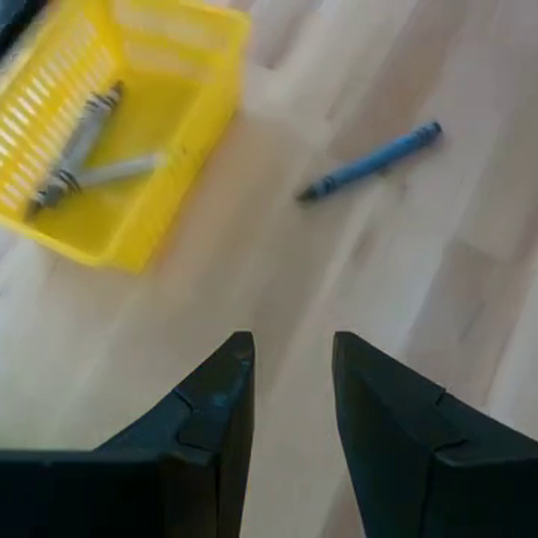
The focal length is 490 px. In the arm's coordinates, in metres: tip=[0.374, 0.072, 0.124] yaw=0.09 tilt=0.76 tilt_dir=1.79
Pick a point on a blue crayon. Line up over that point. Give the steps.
Blue crayon: at (351, 172)
Going straight down, the gripper lands at: (313, 420)
Offset right in the picture ≈ 0.029 m
Offset up in the picture ≈ 0.130 m
Picture right, in the arm's axes = (cos(yaw), sin(yaw)) = (cos(0.09), sin(0.09)) = (0.996, 0.090)
Picture up, in the arm's axes = (-sin(yaw), cos(yaw)) = (-0.090, 0.996)
Move = offset right × picture right + offset up × picture up = 0.029 × (0.996, 0.090) + 0.130 × (-0.090, 0.996) = (0.017, 0.132) m
Goal = tip + move = (0.374, 0.072) + (0.017, 0.132) = (0.391, 0.204) m
Length of the move = √(0.017² + 0.132²) = 0.133 m
Lined up to begin with (within 0.02 m)? 0.133 ≥ 0.02, so no
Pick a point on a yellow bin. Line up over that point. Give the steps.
Yellow bin: at (163, 45)
Going straight down, the gripper lands at: (313, 420)
Offset right in the picture ≈ -0.076 m
Offset up in the picture ≈ 0.213 m
Picture right, in the arm's axes = (cos(yaw), sin(yaw)) = (cos(0.09), sin(0.09)) = (0.996, 0.090)
Picture up, in the arm's axes = (-sin(yaw), cos(yaw)) = (-0.090, 0.996)
Move = offset right × picture right + offset up × picture up = -0.076 × (0.996, 0.090) + 0.213 × (-0.090, 0.996) = (-0.095, 0.205) m
Goal = tip + move = (0.374, 0.072) + (-0.095, 0.205) = (0.279, 0.277) m
Length of the move = √((-0.095)² + 0.205²) = 0.226 m
Lined up to begin with (within 0.02 m)? 0.226 ≥ 0.02, so no
